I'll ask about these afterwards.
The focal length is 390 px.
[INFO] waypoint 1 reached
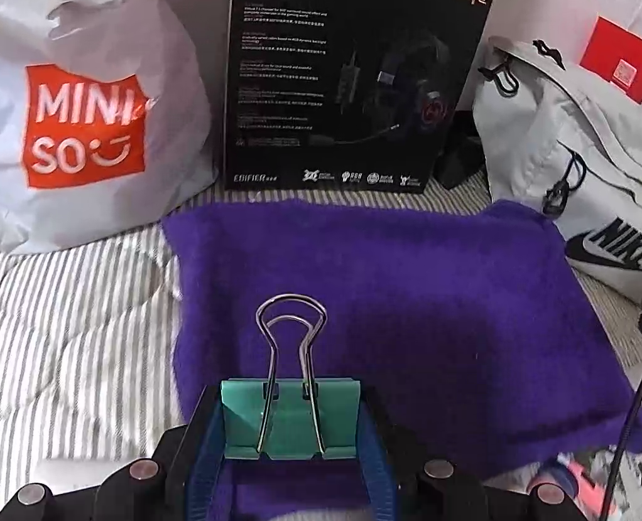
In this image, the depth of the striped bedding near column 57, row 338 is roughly 22 centimeters.
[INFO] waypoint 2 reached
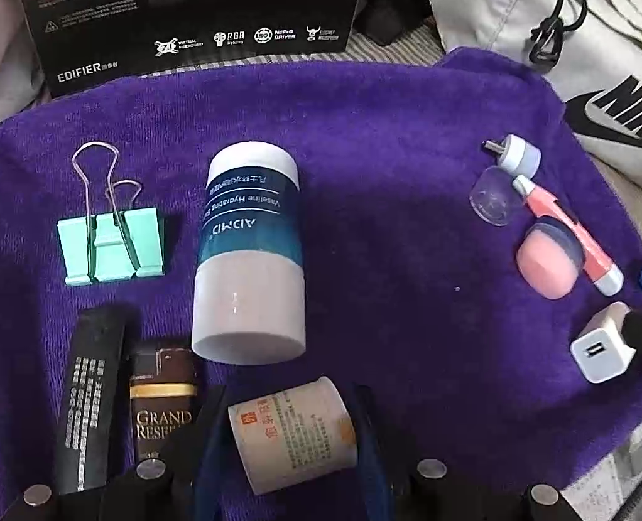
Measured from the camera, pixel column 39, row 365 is 11 centimeters away.
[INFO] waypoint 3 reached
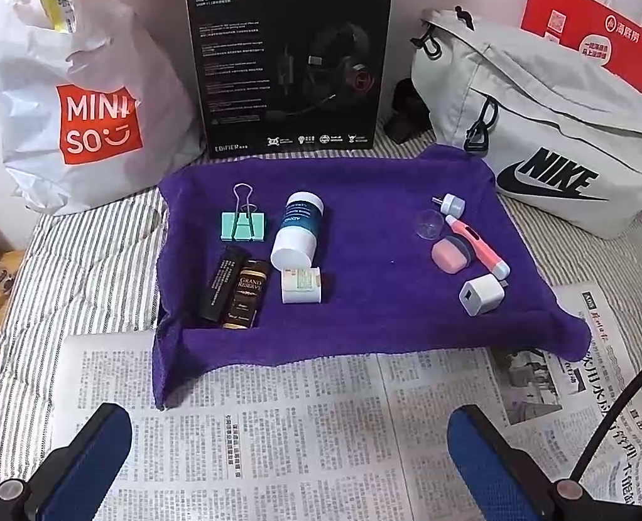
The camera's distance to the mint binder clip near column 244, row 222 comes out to 36 centimeters.
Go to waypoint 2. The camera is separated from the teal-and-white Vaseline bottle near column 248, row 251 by 11 centimeters.
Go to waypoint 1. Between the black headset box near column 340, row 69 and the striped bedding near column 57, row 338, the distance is 30 centimeters.
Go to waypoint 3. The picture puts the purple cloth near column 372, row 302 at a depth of 33 centimeters.
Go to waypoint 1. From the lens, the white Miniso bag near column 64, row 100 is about 18 centimeters away.
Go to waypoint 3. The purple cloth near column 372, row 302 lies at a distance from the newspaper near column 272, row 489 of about 17 centimeters.
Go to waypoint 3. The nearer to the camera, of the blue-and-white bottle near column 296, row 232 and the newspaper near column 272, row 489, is the newspaper.
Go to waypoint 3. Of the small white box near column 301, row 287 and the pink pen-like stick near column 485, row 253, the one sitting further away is the pink pen-like stick.
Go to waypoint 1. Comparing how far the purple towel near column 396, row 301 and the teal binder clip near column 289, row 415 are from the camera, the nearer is the teal binder clip.
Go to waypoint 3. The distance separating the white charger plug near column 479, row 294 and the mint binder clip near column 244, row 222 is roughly 23 centimeters.
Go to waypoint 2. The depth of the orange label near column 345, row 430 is 10 centimeters.
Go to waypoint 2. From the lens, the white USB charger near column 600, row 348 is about 14 centimeters away.
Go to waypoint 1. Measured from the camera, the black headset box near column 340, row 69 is 29 centimeters away.
